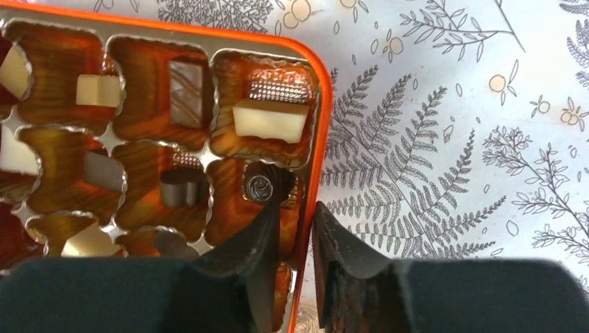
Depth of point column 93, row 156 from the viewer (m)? 0.162m.
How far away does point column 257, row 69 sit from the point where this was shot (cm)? 15.6cm.
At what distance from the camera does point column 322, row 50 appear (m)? 0.158m.
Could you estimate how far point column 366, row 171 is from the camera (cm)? 17.2cm.
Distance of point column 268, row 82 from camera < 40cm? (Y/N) Y.
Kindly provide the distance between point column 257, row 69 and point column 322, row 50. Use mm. 36mm.
